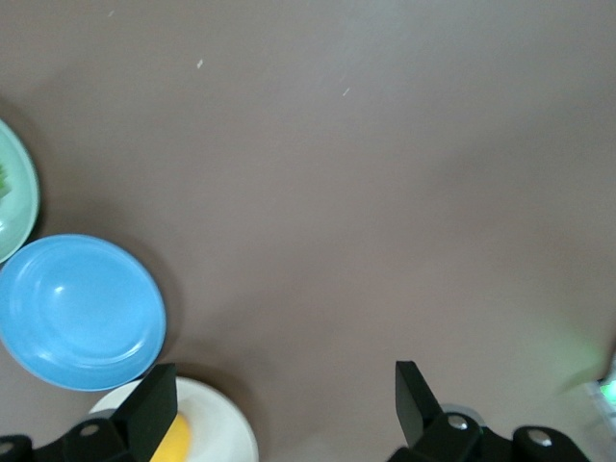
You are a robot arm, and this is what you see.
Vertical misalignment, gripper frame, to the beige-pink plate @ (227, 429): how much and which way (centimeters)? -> Down by 22.6 centimeters.
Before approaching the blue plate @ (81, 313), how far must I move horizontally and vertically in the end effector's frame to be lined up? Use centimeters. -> Left by 26.3 centimeters and down by 7.0 centimeters.
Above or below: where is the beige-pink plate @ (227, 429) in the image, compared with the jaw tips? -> Below.
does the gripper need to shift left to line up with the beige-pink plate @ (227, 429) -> Yes.
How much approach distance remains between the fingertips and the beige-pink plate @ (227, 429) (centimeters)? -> About 28.5 centimeters.
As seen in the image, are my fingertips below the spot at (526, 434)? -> No.
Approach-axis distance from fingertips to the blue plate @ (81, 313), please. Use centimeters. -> About 27.7 centimeters.
